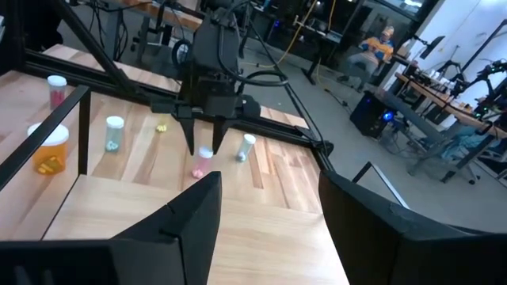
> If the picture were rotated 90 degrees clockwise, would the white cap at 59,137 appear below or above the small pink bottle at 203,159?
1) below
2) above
2) above
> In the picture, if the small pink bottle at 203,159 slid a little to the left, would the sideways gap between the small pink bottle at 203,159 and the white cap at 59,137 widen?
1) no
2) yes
1) no
